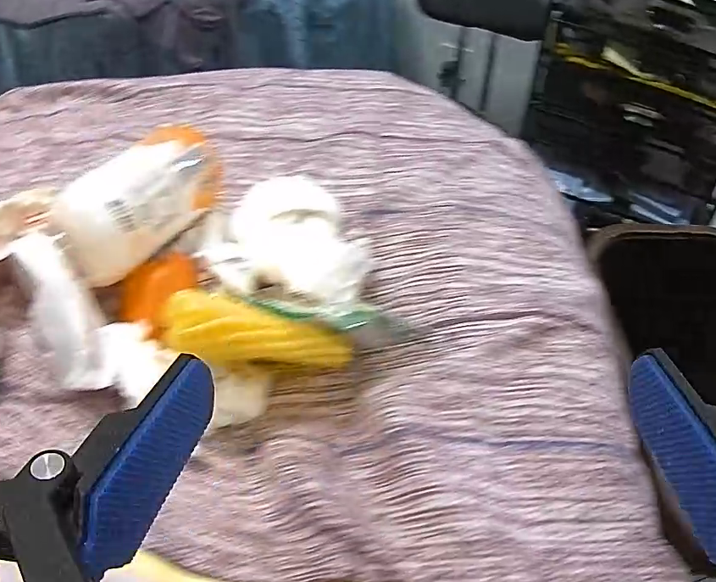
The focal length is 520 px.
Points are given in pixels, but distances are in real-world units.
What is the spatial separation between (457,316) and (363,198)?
0.111 m

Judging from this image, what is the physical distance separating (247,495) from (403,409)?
0.273ft

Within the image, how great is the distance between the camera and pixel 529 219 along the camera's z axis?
0.318m

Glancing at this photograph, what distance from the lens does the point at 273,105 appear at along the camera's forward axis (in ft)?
1.361

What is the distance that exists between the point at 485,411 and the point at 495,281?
0.085m

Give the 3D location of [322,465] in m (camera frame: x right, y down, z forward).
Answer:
(-0.017, 0.076, 0.219)

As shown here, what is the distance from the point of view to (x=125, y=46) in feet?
2.589

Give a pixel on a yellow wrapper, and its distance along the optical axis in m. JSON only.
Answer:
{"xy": [260, 337], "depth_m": 0.232}

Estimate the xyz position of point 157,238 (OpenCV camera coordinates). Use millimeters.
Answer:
(-113, -26, 277)

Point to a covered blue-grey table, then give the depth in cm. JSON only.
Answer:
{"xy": [167, 14], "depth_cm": 73.2}

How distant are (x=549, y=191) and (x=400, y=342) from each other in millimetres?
173

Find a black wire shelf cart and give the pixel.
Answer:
(658, 65)

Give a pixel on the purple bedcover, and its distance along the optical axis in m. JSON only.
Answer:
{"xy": [421, 405], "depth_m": 0.228}

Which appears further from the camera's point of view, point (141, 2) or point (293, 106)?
point (141, 2)

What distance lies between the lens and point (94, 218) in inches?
9.72

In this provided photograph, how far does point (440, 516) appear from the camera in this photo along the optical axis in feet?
0.599

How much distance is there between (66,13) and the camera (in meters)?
0.864

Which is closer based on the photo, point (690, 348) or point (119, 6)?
point (690, 348)

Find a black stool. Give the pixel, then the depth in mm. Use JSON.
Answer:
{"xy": [480, 6], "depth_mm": 921}

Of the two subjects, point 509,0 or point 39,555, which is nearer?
point 39,555

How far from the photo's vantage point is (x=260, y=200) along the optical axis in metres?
0.326

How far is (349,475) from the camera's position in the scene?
216mm
